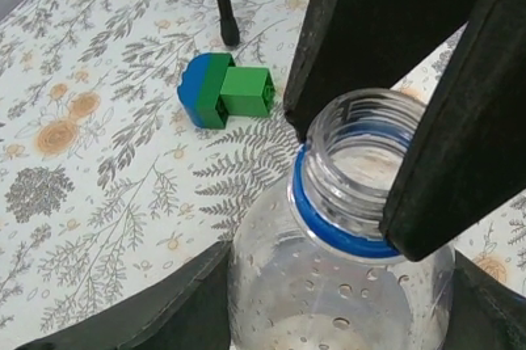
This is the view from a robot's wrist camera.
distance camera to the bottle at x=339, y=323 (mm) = 110
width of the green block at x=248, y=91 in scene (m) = 0.05
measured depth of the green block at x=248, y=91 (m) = 0.45
